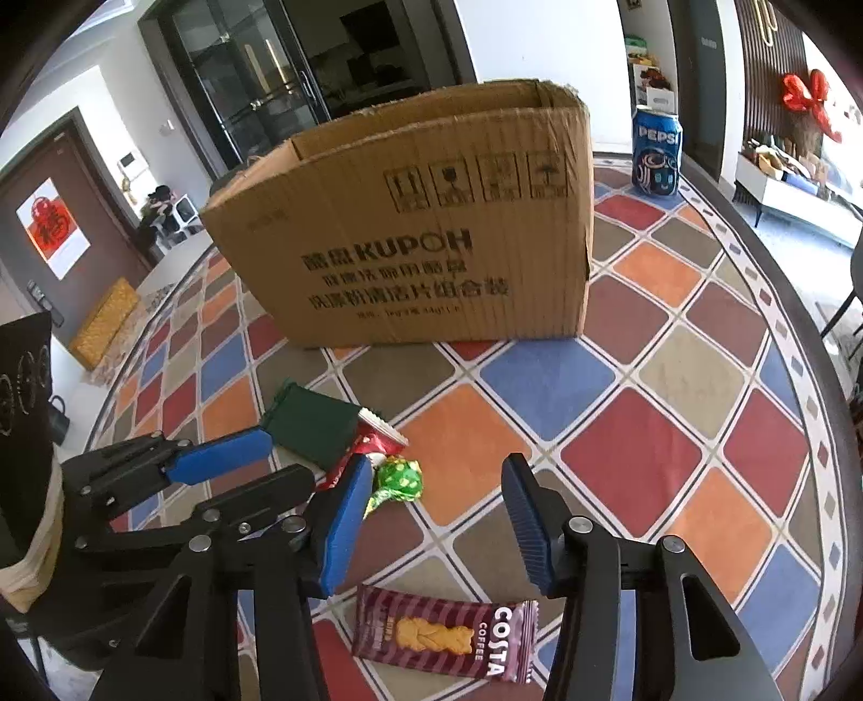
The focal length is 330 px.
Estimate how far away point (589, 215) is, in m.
0.134
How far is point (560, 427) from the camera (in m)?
0.181
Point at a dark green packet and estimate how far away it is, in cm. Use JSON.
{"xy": [313, 426], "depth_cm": 21.3}
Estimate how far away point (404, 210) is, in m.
0.148
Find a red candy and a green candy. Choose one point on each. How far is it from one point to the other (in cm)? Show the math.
Red candy: at (372, 439), depth ≈ 18.2 cm
Green candy: at (399, 478), depth ≈ 16.4 cm
Difference across the image ≈ 2.4 cm
Depth difference = 18.2 − 16.4 = 1.8 cm
Total distance = √(difference across the image² + depth difference²) = √(2.4² + 1.8²) = 3.0 cm
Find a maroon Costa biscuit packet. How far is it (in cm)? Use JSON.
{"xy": [441, 636], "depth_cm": 12.2}
